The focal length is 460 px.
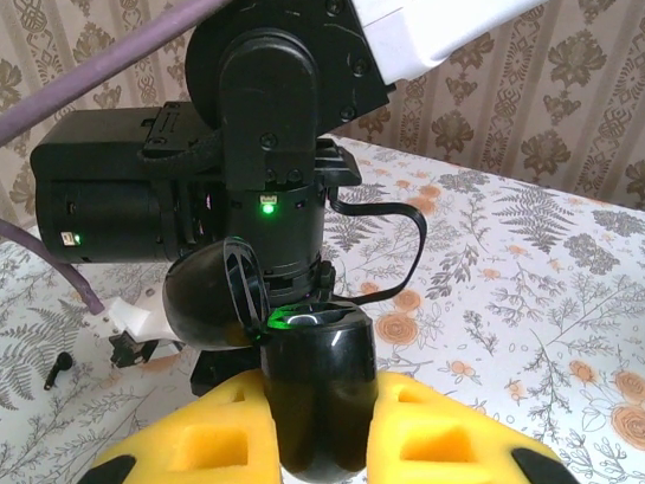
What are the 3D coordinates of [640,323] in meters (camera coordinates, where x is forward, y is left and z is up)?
(0.449, -0.307, -0.079)

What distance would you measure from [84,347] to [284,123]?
35.3cm

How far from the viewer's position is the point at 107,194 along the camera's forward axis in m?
0.194

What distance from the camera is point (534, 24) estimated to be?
602mm

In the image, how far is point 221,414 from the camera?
0.072 meters

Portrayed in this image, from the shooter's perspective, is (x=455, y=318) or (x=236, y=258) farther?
(x=455, y=318)

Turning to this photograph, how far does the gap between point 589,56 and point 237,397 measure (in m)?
0.681

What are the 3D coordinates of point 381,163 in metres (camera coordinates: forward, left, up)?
(0.692, -0.088, 0.118)

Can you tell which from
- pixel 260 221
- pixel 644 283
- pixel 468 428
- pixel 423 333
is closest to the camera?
pixel 468 428

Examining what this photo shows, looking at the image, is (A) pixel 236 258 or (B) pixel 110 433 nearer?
(A) pixel 236 258

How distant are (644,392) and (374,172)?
0.412 m

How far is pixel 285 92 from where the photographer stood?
152 mm

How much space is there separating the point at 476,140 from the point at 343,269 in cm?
36.5

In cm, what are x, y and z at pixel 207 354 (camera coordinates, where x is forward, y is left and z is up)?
(25.1, 6.3, -6.1)

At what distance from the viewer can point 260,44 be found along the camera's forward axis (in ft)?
0.469

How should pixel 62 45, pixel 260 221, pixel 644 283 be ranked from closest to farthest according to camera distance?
pixel 260 221 → pixel 644 283 → pixel 62 45

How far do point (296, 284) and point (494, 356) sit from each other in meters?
0.263

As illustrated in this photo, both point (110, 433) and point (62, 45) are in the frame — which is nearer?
point (110, 433)

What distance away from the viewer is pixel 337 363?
0.242 feet

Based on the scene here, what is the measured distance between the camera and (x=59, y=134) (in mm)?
189

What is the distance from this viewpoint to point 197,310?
78 millimetres

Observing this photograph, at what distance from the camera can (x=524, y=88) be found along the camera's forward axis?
2.132ft

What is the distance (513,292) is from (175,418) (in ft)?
1.525
